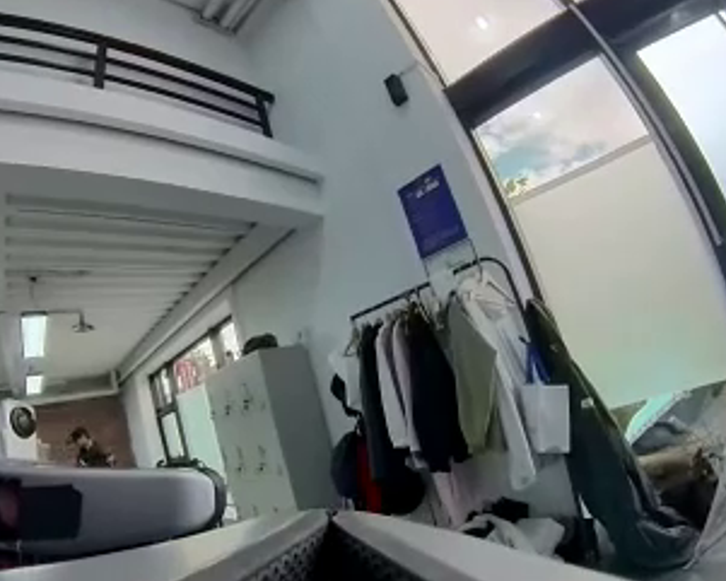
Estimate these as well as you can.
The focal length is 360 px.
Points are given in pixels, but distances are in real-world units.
The distance from point (143, 358) to point (295, 136) is 3.94 meters.
Seen from the camera, point (126, 365) lies at a depth of 5.07 meters.
Measured point to point, point (447, 150) and point (116, 300) are 3.30 meters apart.
From point (524, 242) to point (167, 268) it is 2.89 meters.
Comparing how far point (167, 268) and point (524, 242) are from the camera, the nearer is point (524, 242).
The nearer to the camera, of point (143, 358) and point (116, 300), is point (116, 300).
The range from the camera to point (447, 150) is 1.97 meters.
The scene depth at point (295, 136) is 2.78 meters.
